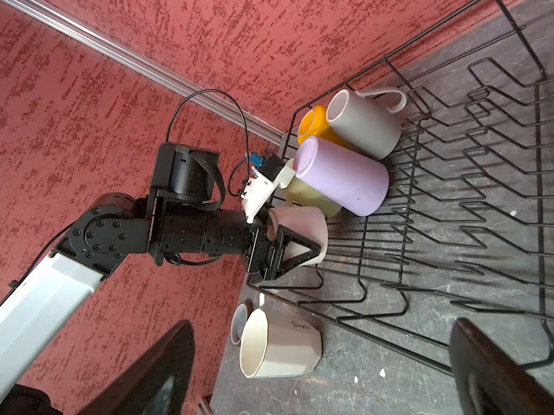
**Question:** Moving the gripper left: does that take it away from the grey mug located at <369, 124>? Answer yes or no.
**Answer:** Yes

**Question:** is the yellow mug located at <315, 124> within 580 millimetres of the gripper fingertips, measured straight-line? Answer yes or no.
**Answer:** Yes

